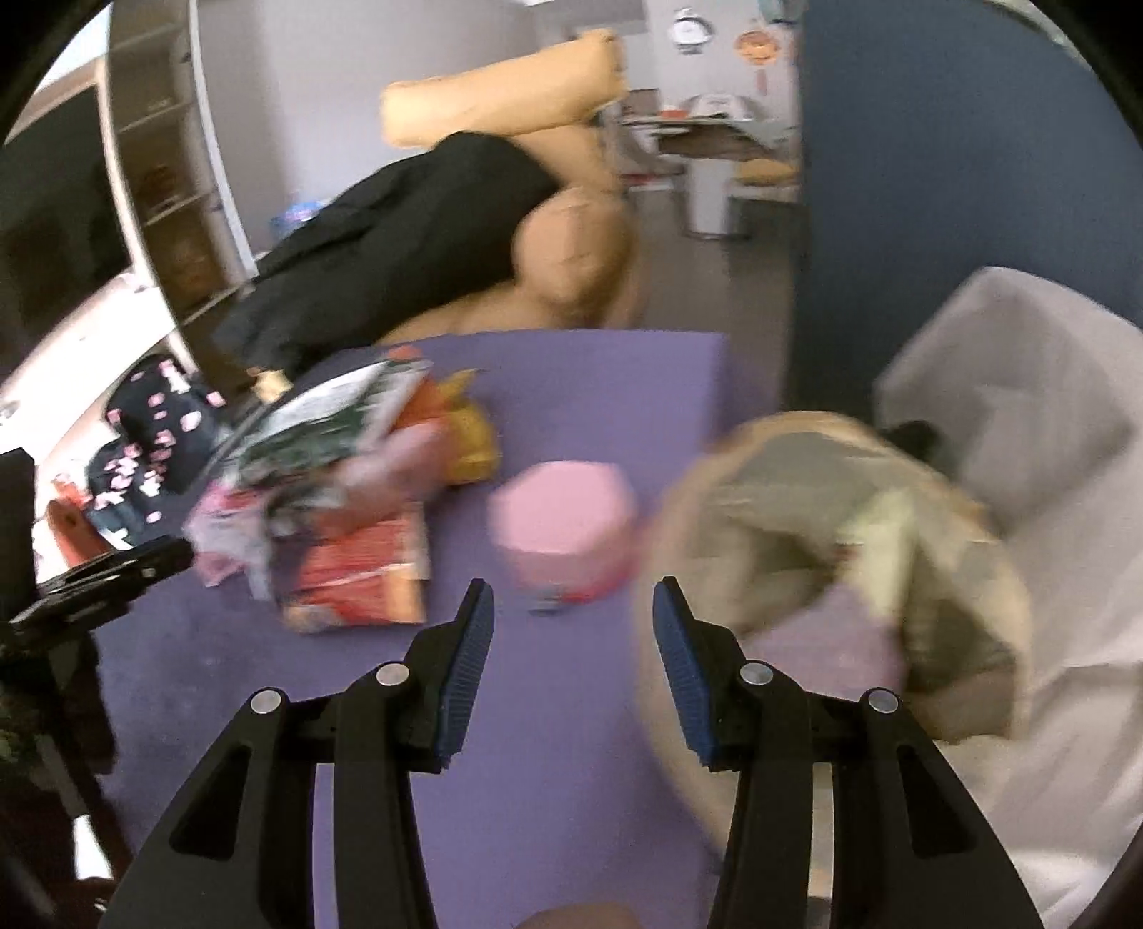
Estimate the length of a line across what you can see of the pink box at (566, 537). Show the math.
True span ≈ 7.0 cm
Opposite edges: (556, 461), (575, 602)
Span in pixels = √((575 − 556)² + (602 − 461)²) = 142 px
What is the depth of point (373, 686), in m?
0.069
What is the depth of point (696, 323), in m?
1.644
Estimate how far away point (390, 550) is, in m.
0.217
